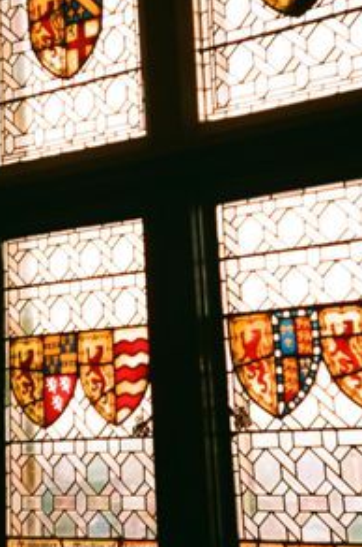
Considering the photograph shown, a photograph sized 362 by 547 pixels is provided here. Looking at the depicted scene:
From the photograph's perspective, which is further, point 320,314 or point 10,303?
point 10,303

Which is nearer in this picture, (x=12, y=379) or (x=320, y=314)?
(x=320, y=314)

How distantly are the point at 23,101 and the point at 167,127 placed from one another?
3.45ft

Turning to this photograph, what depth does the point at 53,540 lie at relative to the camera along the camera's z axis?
470 centimetres

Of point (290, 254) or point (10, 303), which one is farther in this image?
point (10, 303)

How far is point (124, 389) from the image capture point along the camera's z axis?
15.0 feet

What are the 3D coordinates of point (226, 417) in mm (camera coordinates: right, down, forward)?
(213, 675, 4285)

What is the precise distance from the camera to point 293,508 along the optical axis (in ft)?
13.2

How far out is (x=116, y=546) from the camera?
4510mm

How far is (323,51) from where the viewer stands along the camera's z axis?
423 centimetres

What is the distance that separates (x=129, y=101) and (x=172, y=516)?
212 cm

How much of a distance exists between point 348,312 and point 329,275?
20 cm

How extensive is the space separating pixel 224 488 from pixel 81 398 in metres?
0.93

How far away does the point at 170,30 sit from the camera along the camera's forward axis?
4.58 metres

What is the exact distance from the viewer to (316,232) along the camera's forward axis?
4.16 m

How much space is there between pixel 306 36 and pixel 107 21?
1201 mm

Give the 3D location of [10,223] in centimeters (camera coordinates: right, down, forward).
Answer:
(-95, -28, 499)

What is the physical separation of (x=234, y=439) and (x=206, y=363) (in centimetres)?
38

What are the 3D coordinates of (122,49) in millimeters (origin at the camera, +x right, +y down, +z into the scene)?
(-316, -1204, 4837)

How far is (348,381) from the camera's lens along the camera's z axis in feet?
13.0

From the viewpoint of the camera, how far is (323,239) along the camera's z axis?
413cm
